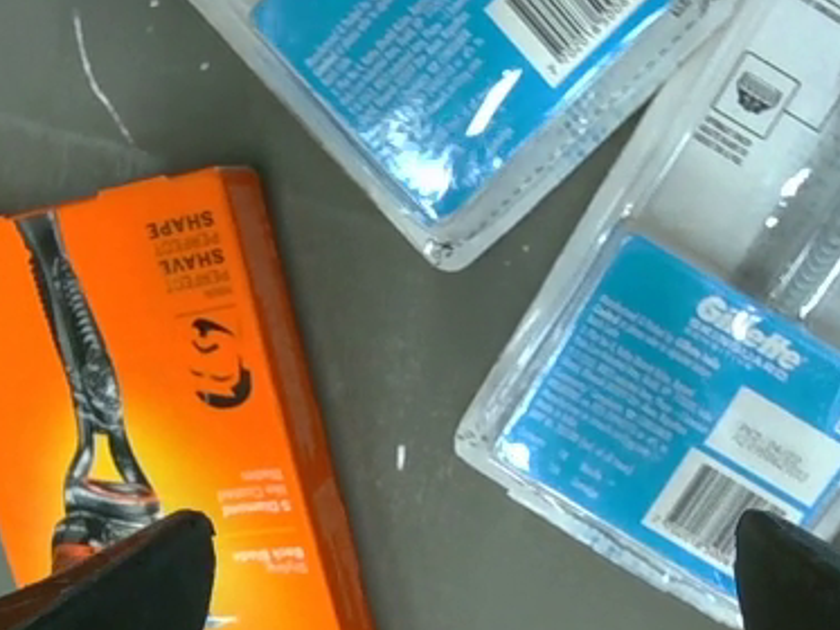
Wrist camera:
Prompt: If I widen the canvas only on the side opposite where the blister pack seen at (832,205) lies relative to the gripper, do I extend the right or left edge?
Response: left

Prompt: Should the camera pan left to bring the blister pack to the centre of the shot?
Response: no

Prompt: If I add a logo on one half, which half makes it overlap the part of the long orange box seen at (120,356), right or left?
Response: left

